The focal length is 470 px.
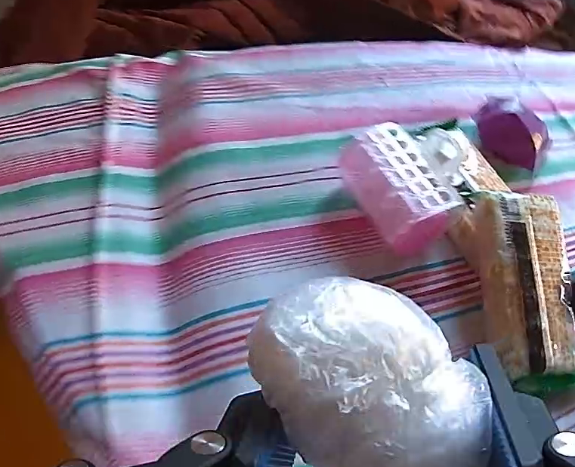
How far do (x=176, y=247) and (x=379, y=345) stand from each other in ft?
0.545

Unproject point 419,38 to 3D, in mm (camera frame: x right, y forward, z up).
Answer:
(123, 413, 193)

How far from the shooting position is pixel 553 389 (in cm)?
19.2

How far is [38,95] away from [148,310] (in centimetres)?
20.5

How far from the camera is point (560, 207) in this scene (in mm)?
273

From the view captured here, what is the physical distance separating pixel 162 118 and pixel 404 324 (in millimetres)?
250

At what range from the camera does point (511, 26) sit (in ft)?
1.524

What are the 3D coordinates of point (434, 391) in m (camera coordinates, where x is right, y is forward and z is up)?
(0.030, 0.090, -0.033)

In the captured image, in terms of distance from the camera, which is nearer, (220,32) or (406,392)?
(406,392)

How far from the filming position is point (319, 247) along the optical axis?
0.791 feet

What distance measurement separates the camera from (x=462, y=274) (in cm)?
23.5

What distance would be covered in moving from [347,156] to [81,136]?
6.85 inches

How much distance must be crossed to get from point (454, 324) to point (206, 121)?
0.636 ft

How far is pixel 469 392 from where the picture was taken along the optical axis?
91 millimetres

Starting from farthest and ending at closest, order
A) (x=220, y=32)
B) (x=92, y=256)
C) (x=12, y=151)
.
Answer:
(x=220, y=32), (x=12, y=151), (x=92, y=256)

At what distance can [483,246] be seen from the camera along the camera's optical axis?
8.28 inches

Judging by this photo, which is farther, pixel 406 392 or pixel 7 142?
pixel 7 142

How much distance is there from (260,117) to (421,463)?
0.823 feet

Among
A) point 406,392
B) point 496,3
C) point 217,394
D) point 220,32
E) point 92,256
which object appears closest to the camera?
point 406,392

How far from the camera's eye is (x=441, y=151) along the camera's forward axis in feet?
0.801

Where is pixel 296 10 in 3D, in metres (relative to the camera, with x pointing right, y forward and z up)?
(0.001, 0.420, 0.218)

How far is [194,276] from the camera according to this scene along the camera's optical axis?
230 mm

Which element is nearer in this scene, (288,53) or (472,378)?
(472,378)
